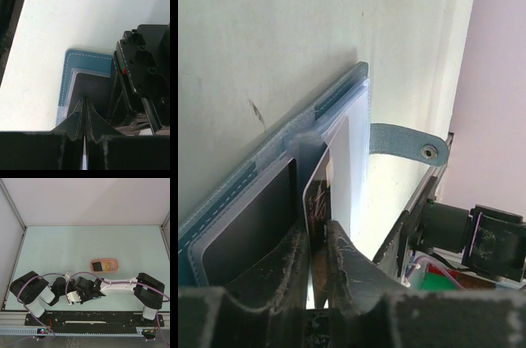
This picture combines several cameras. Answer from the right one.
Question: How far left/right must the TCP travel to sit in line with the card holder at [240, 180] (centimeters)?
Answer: 2.3 left

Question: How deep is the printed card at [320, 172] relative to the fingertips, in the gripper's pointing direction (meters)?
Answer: 0.006

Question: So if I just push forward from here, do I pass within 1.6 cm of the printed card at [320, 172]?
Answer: no

